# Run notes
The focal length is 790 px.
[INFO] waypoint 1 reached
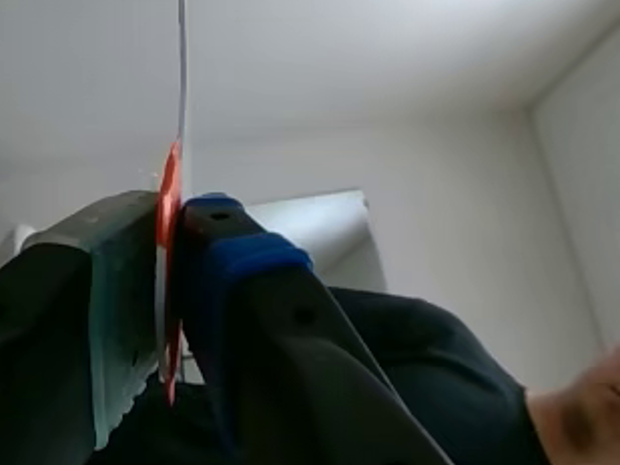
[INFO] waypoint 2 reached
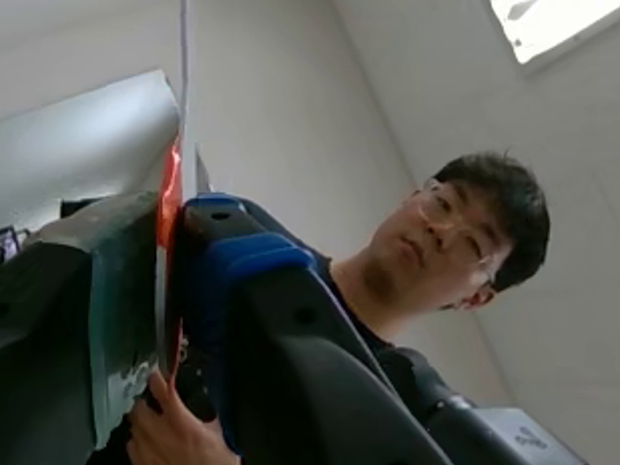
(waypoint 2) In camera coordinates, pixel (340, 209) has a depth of 2.6 m.
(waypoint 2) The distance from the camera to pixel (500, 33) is 2.0 m.
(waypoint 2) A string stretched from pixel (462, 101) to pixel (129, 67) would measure 1.0 m.
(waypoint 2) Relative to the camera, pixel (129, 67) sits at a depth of 2.5 m.
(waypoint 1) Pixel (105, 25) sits 1.7 m from the camera.
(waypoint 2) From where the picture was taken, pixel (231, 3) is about 2.6 m away.
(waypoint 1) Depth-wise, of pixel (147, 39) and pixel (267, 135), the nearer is pixel (147, 39).
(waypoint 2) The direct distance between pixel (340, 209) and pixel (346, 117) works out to 0.3 m.
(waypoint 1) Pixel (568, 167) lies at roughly 2.6 m from the camera.
